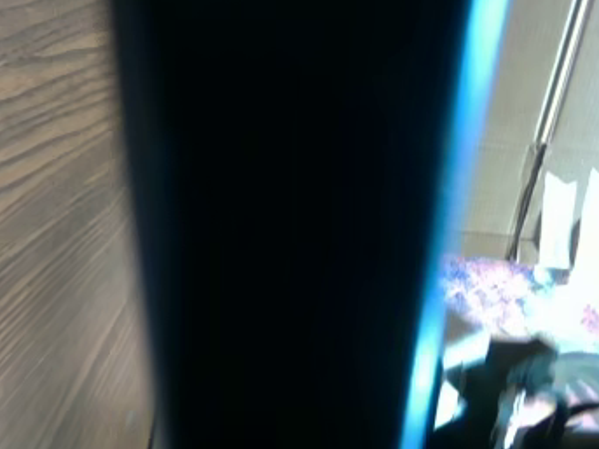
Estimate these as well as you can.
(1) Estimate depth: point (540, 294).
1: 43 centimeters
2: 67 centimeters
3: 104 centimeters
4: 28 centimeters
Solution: 3
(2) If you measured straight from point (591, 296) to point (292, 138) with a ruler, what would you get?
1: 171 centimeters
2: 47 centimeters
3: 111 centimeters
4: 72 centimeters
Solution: 3
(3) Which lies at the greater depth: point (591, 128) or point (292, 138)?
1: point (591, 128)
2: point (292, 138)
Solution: 1
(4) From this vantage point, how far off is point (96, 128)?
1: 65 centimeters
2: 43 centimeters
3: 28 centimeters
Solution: 3
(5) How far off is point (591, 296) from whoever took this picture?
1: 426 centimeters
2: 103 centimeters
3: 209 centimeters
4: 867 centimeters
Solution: 2
